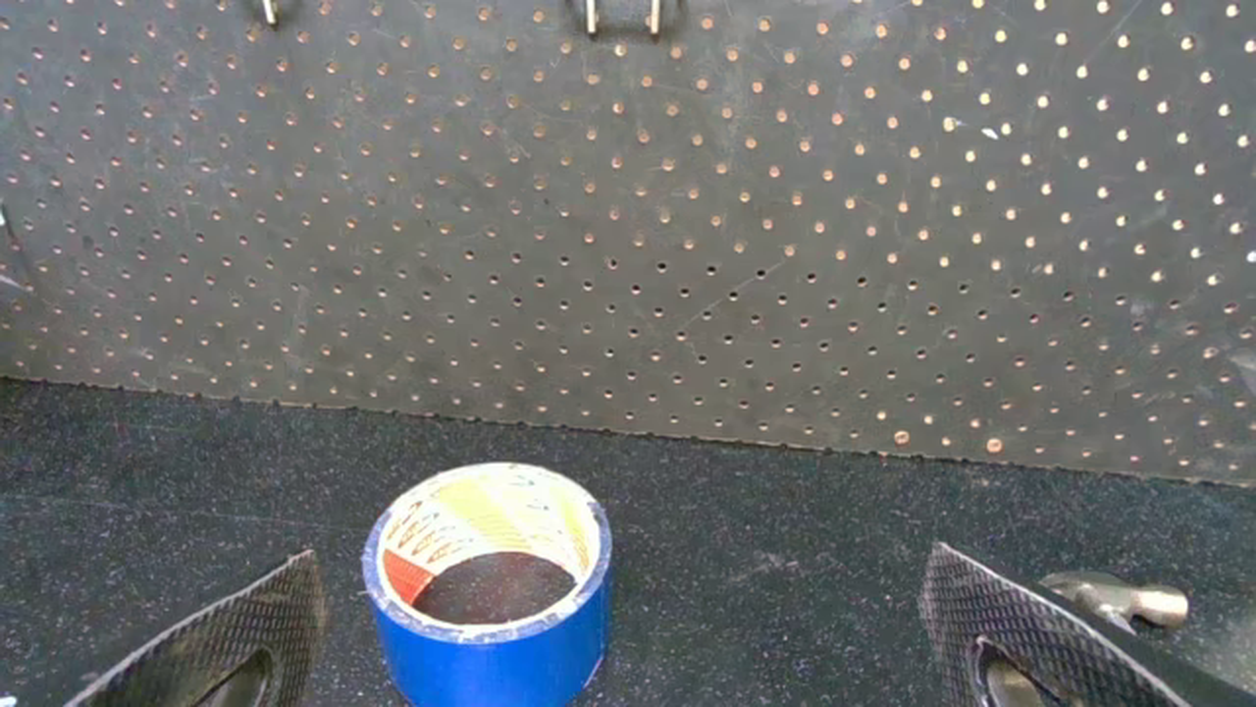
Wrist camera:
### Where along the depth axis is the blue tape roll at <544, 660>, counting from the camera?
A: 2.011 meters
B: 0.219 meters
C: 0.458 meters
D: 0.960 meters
B: 0.219 meters

